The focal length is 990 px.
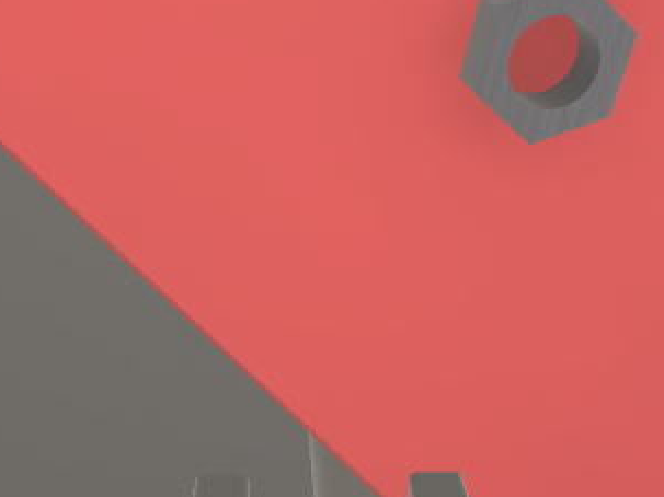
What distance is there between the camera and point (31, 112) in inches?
9.48

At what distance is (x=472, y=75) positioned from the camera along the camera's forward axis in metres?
0.23

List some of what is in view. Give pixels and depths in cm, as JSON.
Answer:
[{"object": "nut", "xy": [584, 77], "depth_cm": 23.7}]

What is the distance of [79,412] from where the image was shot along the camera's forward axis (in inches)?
44.24

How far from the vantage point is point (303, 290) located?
262 mm

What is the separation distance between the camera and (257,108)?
0.802ft
